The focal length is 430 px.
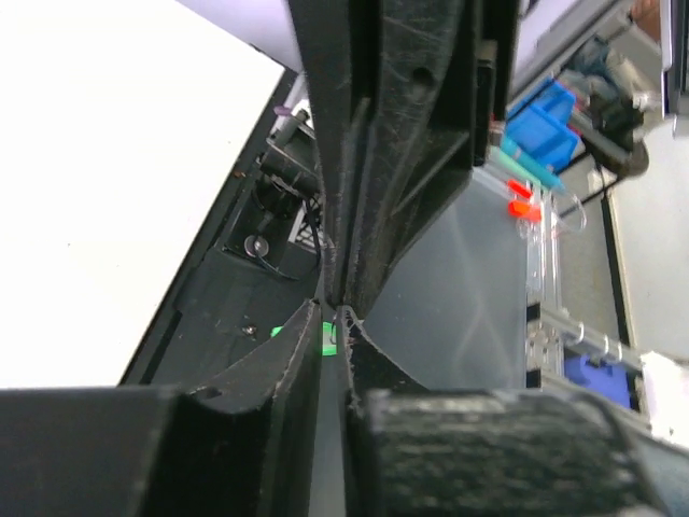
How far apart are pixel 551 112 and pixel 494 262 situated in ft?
1.532

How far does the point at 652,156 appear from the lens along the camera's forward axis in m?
2.462

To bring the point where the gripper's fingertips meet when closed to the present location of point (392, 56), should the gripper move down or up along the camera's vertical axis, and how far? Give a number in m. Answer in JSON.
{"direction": "up", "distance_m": 0.074}

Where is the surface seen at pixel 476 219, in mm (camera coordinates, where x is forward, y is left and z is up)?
(763, -242, 80)

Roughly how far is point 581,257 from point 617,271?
0.856 feet

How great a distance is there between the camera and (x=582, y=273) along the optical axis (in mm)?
2266

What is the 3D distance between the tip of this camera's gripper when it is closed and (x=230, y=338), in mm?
353

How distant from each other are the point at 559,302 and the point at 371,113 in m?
0.748

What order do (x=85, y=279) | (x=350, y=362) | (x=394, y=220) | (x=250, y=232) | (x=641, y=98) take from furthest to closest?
(x=641, y=98)
(x=250, y=232)
(x=85, y=279)
(x=394, y=220)
(x=350, y=362)

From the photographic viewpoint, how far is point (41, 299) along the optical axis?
15.93 inches

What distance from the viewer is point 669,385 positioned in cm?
73.0

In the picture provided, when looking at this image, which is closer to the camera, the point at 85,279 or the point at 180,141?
the point at 85,279

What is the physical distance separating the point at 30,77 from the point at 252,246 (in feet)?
1.050

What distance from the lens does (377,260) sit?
0.480 ft

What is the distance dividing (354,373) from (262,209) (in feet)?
1.565

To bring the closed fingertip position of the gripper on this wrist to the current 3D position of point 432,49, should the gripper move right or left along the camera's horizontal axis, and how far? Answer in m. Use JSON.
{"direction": "right", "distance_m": 0.029}

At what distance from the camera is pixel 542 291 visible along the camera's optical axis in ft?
2.457

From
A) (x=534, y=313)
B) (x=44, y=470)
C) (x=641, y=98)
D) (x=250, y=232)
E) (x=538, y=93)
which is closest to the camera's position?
(x=44, y=470)

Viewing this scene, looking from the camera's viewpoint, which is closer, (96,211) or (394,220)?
(394,220)

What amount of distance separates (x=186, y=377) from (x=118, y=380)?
0.208 feet

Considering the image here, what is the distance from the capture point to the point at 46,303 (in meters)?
0.406

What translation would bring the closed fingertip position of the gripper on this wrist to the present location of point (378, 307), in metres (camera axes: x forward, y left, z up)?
(0.437, -0.055, -0.044)

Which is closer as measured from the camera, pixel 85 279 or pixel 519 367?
pixel 85 279

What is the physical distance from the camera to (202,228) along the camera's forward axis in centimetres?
51.1

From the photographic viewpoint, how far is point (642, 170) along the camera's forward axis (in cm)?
141.4

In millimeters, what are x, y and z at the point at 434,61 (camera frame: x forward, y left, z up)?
(114, -25, 54)

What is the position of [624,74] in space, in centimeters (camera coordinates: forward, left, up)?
(125.7, -85.0, 56.6)
